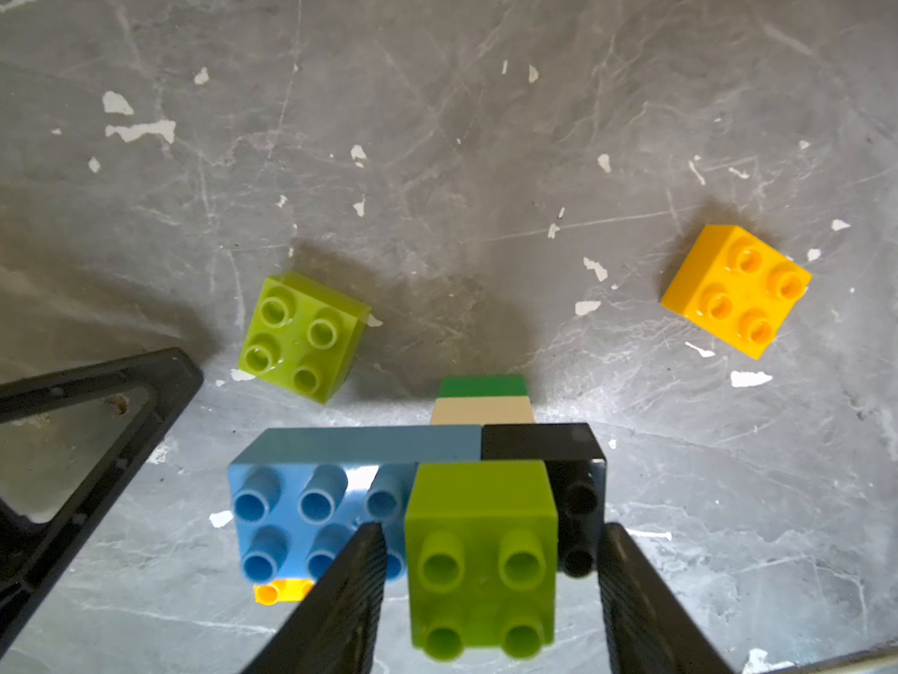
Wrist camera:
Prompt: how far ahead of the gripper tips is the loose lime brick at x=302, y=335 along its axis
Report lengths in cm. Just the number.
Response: 5.5

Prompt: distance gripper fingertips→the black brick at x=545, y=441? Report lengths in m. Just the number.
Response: 0.028

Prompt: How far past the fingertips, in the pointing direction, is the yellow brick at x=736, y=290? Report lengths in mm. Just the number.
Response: 62

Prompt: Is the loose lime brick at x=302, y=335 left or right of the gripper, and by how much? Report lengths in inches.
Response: left 2.4

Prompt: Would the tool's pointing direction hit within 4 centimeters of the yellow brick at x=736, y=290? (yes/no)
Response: no

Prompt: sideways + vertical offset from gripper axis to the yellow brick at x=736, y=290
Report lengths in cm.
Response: right 8.2, up 3.3

